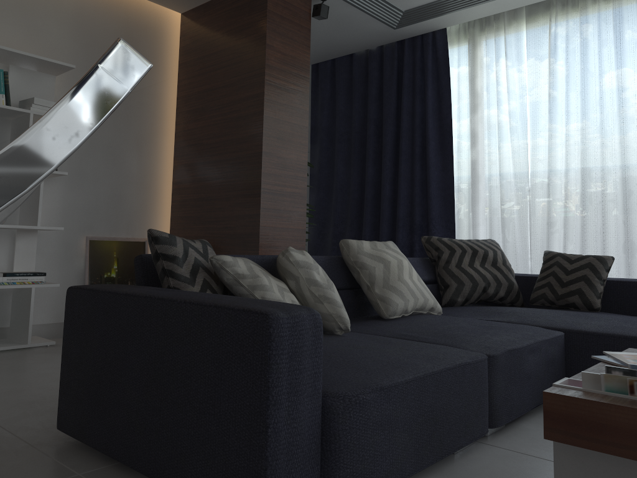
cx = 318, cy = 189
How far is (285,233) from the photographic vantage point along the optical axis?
3840mm

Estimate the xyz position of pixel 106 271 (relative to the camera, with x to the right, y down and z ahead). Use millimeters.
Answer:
(-1557, 599, 4027)

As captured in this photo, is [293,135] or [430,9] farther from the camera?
[430,9]

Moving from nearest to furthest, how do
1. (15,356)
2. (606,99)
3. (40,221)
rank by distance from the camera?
(15,356) → (40,221) → (606,99)

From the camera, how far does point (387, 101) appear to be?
5.03 metres

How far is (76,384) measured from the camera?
5.72 feet

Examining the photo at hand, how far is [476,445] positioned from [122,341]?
1.19 meters

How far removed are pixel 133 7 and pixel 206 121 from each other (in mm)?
1123

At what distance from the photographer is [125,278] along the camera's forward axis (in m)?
4.13

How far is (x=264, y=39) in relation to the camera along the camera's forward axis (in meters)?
3.82

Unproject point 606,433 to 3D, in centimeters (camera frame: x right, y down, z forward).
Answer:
(58, 49, 111)

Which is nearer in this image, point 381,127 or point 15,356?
point 15,356

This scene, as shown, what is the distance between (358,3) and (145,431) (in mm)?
3577

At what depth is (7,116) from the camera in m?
3.53

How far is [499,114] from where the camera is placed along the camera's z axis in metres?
4.38

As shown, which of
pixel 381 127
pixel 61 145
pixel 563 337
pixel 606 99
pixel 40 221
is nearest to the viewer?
pixel 61 145

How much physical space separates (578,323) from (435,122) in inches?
97.5

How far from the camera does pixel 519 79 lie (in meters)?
4.33

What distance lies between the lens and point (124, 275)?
163 inches

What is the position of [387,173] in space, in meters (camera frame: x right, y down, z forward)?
(0.62, -0.14, 4.95)

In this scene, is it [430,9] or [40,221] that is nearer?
[40,221]

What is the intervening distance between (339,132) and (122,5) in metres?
2.23

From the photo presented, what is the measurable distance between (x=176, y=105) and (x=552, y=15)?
3011 millimetres
